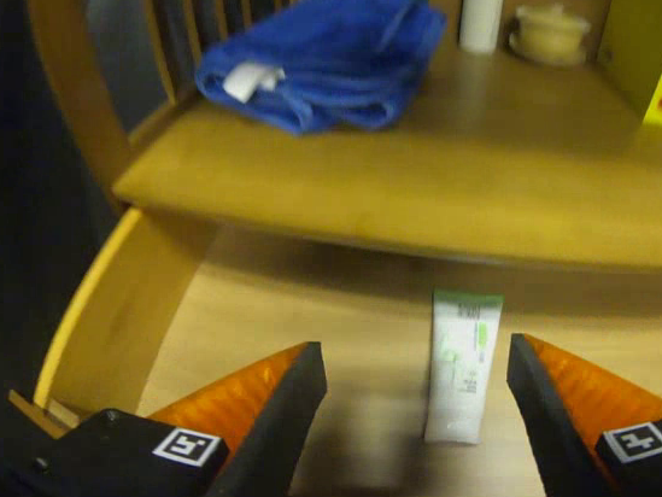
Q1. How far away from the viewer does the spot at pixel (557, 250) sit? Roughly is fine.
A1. About 20 centimeters.

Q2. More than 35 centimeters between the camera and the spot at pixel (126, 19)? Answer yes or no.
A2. Yes.

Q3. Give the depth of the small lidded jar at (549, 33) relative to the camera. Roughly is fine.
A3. About 33 centimeters.

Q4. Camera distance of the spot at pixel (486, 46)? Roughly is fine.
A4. About 39 centimeters.

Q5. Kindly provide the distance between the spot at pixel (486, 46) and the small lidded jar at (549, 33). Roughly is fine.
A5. About 8 centimeters.

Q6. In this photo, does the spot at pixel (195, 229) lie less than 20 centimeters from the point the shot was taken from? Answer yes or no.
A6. No.

